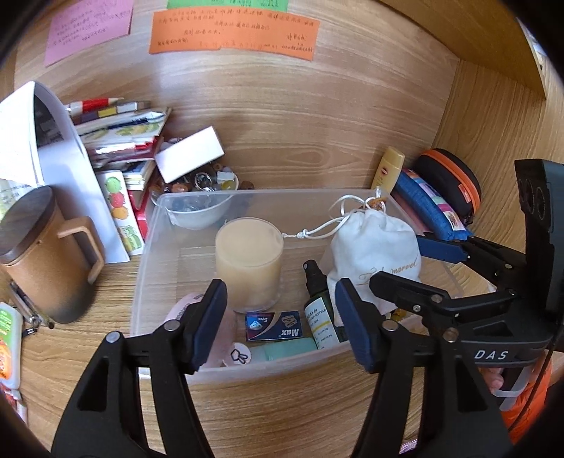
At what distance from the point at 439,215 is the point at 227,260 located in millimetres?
311

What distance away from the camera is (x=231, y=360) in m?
0.125

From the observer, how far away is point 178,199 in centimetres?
19.2

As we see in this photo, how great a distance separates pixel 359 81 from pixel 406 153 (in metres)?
0.195

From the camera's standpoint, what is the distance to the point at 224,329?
0.130m

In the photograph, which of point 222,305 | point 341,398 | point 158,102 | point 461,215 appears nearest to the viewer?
point 222,305

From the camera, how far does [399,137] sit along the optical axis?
343mm

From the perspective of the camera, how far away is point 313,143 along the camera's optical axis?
313mm

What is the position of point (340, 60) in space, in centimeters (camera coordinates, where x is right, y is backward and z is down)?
(8.2, -22.9, -23.5)

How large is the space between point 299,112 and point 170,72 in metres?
0.182

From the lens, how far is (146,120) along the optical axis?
0.164 m

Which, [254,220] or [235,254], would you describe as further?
[254,220]

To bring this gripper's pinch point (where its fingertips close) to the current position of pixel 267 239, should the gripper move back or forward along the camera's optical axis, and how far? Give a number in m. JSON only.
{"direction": "forward", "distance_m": 0.039}

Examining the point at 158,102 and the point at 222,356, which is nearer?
the point at 222,356

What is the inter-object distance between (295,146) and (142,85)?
236mm

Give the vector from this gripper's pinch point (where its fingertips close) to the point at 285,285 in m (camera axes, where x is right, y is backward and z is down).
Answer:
(0.004, -0.089, 0.025)

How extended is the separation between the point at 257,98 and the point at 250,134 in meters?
0.052

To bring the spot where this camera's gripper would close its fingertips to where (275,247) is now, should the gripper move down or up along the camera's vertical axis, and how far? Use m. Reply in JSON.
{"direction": "up", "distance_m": 0.020}

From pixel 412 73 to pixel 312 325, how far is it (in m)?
0.413

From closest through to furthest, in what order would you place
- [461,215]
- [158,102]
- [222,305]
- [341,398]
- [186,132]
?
[222,305], [341,398], [158,102], [186,132], [461,215]

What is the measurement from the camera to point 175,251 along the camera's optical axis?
212 millimetres

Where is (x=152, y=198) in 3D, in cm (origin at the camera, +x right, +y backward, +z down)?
(-14.2, -20.6, -3.2)

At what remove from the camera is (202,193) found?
196 mm

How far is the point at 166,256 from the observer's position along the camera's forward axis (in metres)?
0.179

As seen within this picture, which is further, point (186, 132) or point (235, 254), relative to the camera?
point (186, 132)

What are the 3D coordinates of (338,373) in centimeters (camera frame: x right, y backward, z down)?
(5.0, -15.5, 12.8)

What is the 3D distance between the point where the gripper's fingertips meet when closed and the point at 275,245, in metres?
0.042
